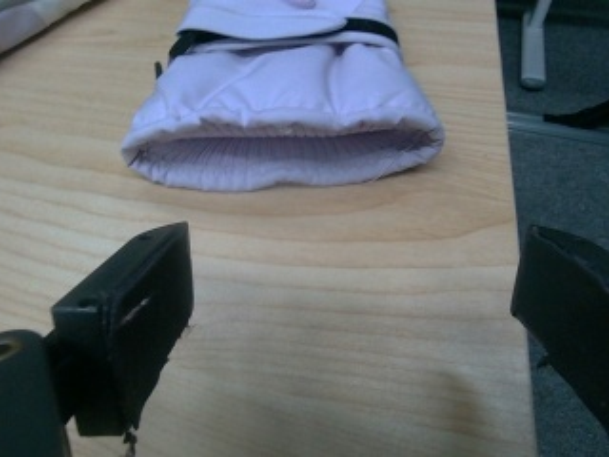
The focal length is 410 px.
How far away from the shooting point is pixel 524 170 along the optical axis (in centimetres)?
104.0

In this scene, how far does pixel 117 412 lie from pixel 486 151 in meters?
0.164

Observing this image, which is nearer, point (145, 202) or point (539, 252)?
point (539, 252)

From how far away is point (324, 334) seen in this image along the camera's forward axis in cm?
12.4

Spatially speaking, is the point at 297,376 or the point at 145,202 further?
the point at 145,202

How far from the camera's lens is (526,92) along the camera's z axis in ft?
4.089

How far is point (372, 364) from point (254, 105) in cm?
9.2

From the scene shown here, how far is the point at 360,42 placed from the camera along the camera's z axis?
0.561ft

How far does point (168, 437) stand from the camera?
10.7 cm

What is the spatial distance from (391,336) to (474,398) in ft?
0.090

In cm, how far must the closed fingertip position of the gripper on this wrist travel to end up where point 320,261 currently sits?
2.9

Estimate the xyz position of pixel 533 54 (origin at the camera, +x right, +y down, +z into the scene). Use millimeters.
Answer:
(745, -566, 1322)

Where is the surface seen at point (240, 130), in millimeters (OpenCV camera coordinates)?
(-22, -34, 142)

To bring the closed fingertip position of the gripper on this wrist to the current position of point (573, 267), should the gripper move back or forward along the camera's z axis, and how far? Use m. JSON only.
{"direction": "back", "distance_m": 0.036}

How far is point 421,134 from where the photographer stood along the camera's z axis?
0.155 m

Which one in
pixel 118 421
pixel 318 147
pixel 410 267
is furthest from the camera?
pixel 318 147

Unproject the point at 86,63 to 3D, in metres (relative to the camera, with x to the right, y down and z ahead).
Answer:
(-0.120, -0.091, 0.228)

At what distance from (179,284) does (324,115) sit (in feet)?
0.256

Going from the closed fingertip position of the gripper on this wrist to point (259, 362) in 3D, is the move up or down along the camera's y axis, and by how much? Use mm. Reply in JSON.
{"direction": "down", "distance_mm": 30}

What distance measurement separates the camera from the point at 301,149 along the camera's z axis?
0.158 m

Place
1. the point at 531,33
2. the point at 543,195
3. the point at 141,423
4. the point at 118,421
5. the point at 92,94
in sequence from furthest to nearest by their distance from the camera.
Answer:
1. the point at 531,33
2. the point at 543,195
3. the point at 92,94
4. the point at 141,423
5. the point at 118,421

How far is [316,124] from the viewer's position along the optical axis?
0.139 metres

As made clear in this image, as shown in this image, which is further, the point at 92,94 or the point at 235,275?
the point at 92,94

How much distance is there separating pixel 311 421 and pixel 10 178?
15.6cm

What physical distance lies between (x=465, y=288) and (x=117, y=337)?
4.13 inches

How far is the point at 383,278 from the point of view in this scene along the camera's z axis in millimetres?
135

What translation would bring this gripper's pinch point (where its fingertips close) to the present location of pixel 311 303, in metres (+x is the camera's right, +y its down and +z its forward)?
(-0.009, 0.015, 0.018)
